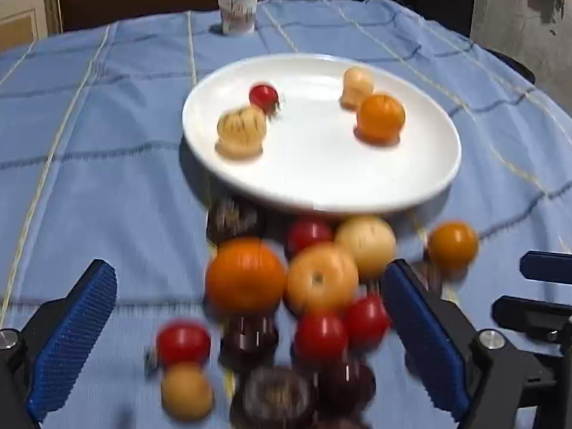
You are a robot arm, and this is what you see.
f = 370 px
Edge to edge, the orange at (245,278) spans 45mm.
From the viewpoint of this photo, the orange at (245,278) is 191mm away.
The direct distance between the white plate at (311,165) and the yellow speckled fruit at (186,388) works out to 208mm.
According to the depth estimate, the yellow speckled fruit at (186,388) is 152mm from the camera.
